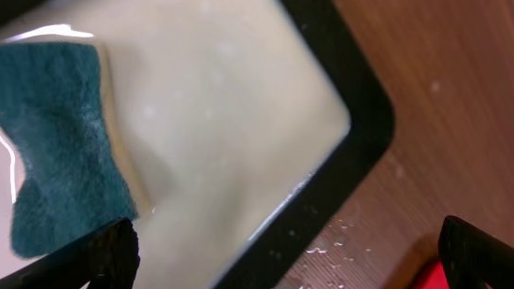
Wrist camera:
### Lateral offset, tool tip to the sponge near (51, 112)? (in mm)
My estimate is 100 millimetres to the left.

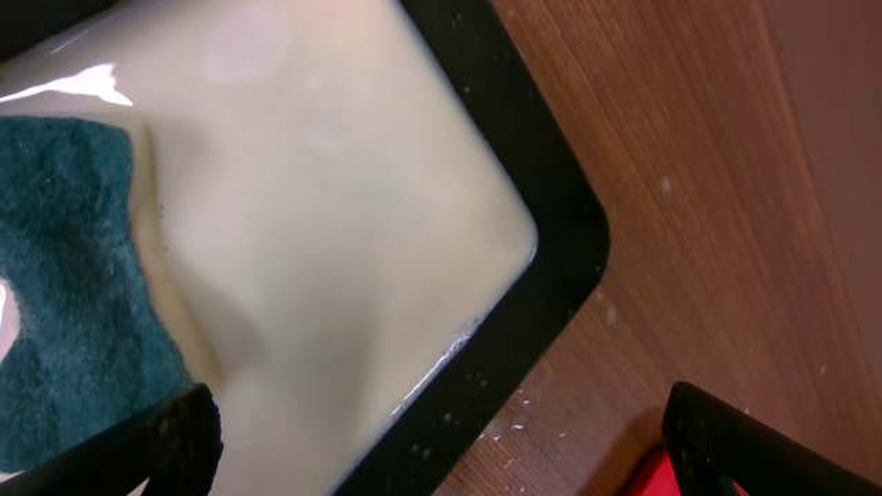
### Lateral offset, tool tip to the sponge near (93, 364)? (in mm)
My estimate is 99 millimetres to the left.

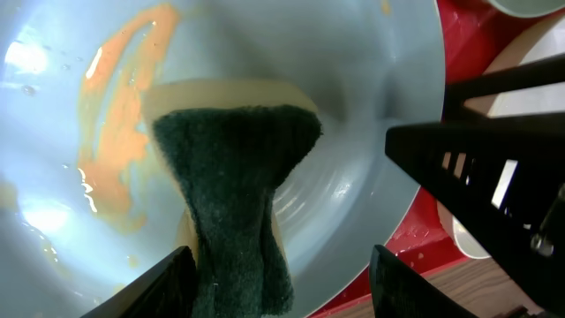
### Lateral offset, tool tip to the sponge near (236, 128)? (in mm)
My estimate is 14 millimetres to the left.

